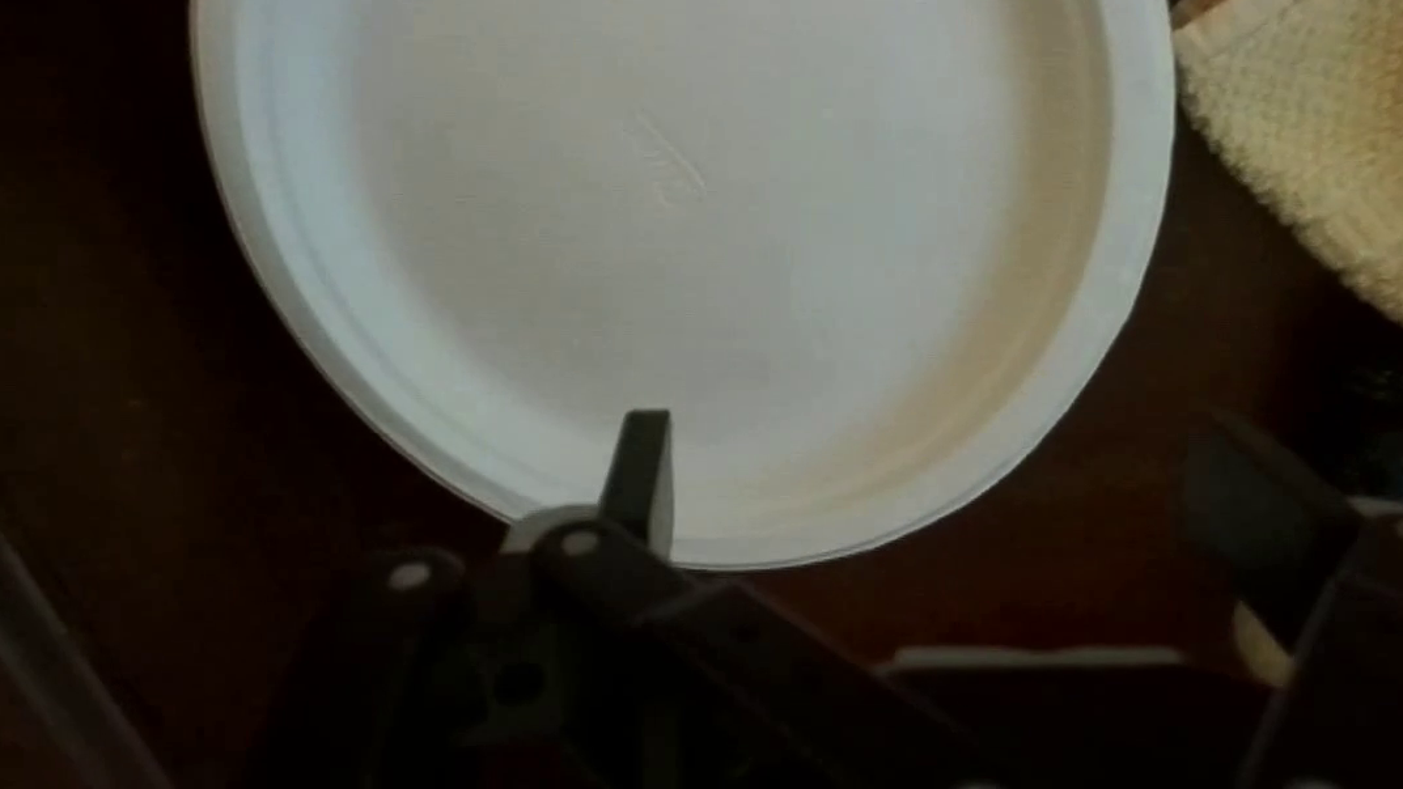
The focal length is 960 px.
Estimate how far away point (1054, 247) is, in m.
0.251
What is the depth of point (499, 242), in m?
0.284
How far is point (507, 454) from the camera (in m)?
0.304
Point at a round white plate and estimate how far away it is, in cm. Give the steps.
Location: (723, 174)
Edge pixels: (225, 209), (1162, 209)
Apparent size = 1162 - 225 = 937 px
Actual size ≈ 25.5 cm
Distance from the camera = focal length · actual size / apparent size = 960 · 25.5 / 937 = 26.1 cm
